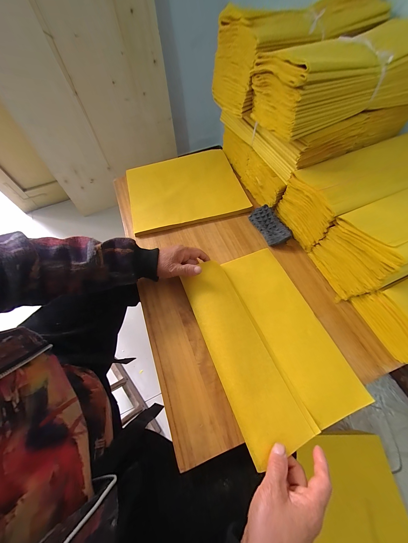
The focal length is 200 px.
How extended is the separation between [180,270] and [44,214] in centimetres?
113.9

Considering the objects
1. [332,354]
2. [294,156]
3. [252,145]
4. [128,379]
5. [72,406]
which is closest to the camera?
[72,406]

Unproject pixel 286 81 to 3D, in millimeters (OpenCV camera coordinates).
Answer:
(130, -301, 313)

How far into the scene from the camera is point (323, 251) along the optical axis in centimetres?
40.0

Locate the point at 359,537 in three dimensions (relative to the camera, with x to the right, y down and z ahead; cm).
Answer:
(37.8, 64.6, 48.0)

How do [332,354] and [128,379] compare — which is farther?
[128,379]

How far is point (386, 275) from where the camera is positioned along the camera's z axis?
30.4 cm

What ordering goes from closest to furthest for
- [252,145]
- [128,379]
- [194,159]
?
1. [252,145]
2. [194,159]
3. [128,379]

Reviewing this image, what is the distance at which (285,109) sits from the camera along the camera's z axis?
1.111 ft

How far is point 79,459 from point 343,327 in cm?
44.0

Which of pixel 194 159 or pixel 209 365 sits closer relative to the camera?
pixel 209 365

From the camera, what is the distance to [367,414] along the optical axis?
0.670 m

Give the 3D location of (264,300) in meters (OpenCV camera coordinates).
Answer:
(0.120, 0.057, 0.391)

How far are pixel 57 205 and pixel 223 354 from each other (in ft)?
3.941

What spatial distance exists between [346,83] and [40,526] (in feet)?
2.114

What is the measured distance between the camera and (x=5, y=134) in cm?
76.0

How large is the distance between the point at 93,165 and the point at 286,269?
3.151 feet

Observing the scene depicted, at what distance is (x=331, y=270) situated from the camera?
397 mm

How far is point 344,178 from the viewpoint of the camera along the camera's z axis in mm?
365

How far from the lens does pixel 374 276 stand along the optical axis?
32.0 cm

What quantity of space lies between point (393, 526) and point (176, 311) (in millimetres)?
736

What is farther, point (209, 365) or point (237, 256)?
point (237, 256)

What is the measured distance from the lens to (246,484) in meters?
0.272
